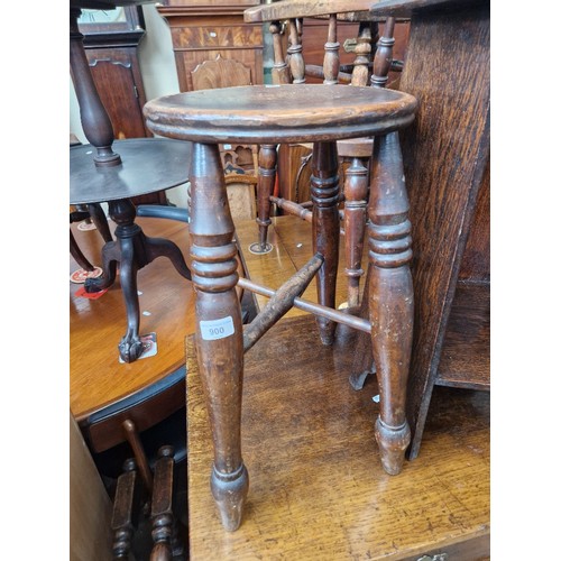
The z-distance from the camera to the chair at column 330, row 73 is 1.53 meters.
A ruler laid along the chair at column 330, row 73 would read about 0.72 meters.
